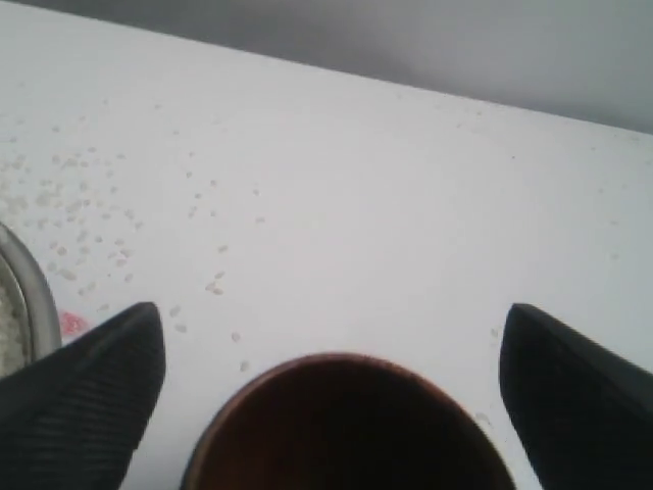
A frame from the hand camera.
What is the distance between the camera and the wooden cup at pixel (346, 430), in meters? Around 0.132 m.
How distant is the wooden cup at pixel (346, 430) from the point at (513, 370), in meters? Around 0.048 m.
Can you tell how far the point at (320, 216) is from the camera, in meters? Around 0.278 m.
